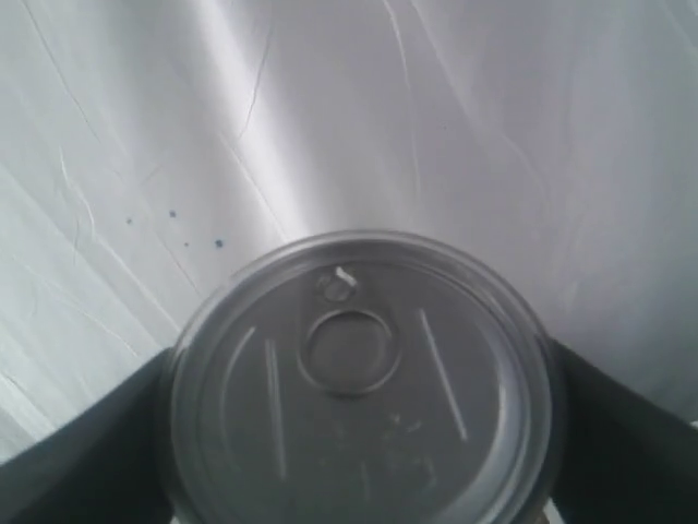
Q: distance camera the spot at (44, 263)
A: approx. 675 mm
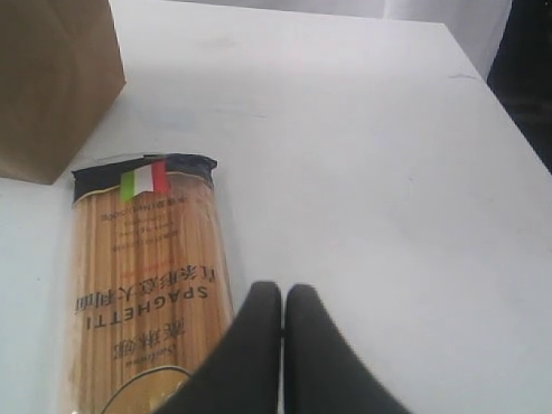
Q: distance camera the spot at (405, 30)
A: approx. 673 mm
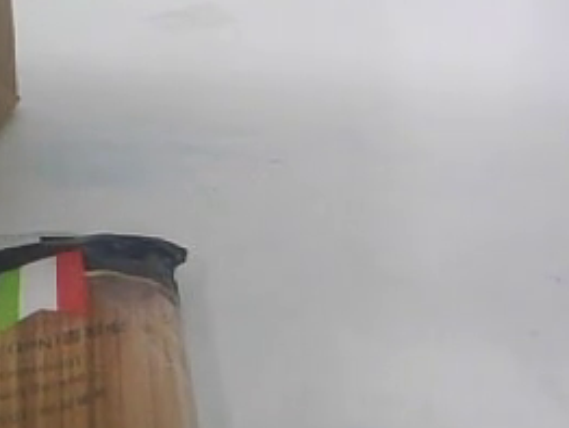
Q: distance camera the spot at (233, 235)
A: approx. 452 mm
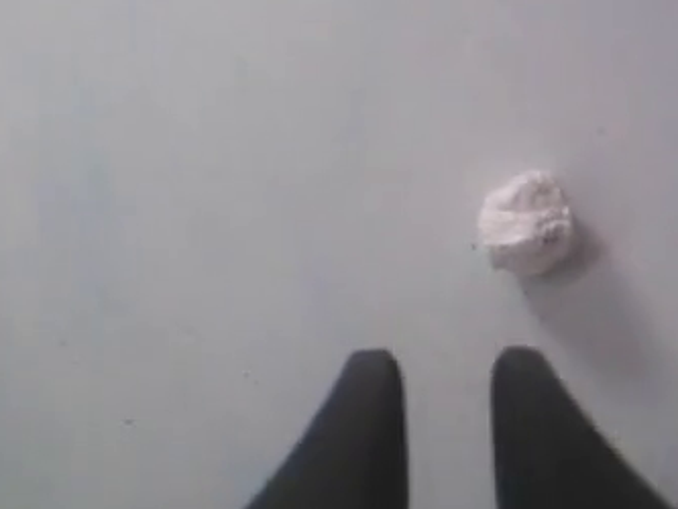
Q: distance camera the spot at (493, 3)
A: approx. 210 mm
